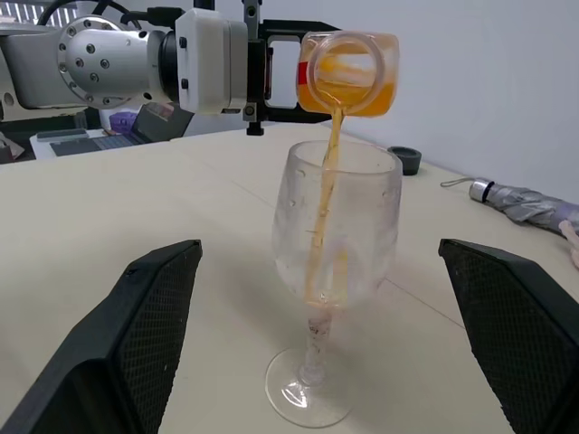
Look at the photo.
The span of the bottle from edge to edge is 1.9 inches.
